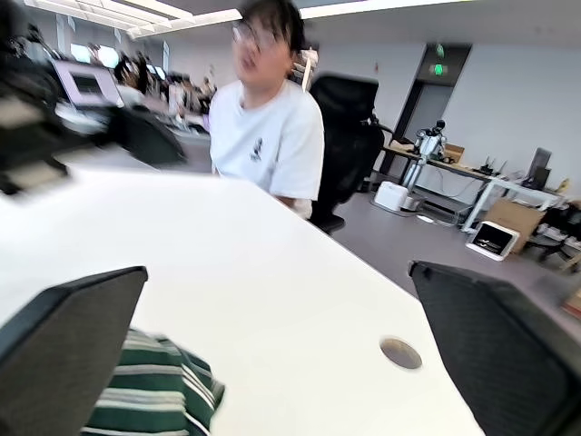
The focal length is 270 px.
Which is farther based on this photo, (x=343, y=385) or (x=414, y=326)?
(x=414, y=326)

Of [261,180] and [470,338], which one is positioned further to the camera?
[261,180]

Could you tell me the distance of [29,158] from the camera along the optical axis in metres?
0.164

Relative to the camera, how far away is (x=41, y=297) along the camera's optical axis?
0.203 ft

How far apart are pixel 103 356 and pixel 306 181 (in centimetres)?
88.3

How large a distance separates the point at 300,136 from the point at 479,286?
0.892 m

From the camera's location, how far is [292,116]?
2.912 feet

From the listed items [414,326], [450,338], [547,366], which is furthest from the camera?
[414,326]

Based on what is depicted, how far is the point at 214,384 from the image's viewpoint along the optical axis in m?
0.241

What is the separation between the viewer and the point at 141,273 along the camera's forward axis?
9.4 centimetres

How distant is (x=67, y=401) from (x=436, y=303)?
3.92 inches

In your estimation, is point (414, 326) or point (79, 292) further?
point (414, 326)

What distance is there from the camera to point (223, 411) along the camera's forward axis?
0.725ft

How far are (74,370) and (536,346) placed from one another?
97 millimetres

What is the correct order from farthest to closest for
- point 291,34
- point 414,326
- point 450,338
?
point 291,34
point 414,326
point 450,338

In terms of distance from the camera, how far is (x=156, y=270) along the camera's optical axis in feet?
1.231

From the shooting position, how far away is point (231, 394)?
0.237 meters

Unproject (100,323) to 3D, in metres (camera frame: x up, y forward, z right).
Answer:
(-0.022, 0.072, -0.049)

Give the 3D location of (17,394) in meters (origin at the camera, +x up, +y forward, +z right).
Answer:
(-0.029, 0.050, -0.050)

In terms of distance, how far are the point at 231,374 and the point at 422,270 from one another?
0.220 meters

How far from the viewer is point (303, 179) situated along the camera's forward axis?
0.916m

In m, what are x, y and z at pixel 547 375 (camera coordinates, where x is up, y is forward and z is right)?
(-0.025, 0.048, 0.046)

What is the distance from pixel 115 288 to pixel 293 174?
2.837 ft
